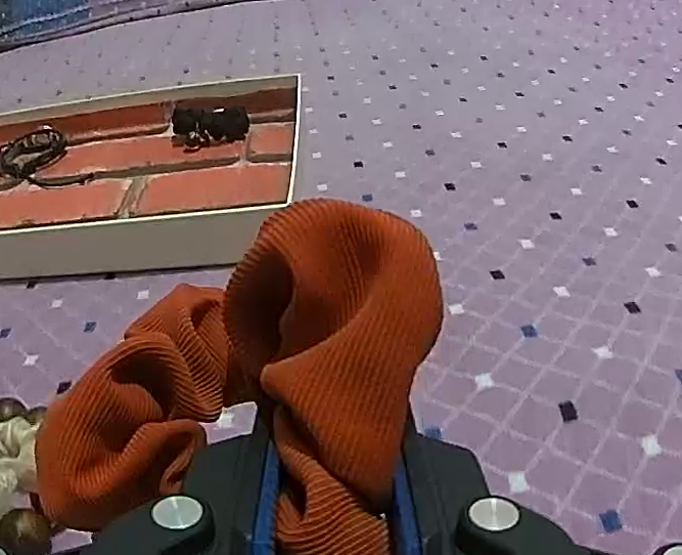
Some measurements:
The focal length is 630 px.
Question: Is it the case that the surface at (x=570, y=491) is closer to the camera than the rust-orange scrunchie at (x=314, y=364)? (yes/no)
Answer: No.

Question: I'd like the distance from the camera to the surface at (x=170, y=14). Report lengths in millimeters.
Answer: Approximately 1035 mm.

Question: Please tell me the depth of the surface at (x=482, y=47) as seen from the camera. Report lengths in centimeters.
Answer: Approximately 63.9 cm.

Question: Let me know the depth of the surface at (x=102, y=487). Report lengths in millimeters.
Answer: Approximately 104 mm.

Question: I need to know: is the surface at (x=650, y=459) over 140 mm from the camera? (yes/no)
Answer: Yes.

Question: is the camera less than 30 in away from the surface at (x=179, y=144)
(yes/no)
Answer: Yes.

